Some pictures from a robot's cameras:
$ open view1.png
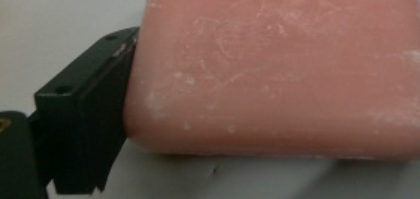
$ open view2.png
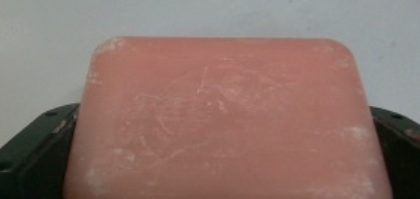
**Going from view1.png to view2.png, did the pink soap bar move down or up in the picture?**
down

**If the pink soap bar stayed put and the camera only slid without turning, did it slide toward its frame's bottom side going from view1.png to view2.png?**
no

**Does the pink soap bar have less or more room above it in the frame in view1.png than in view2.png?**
less

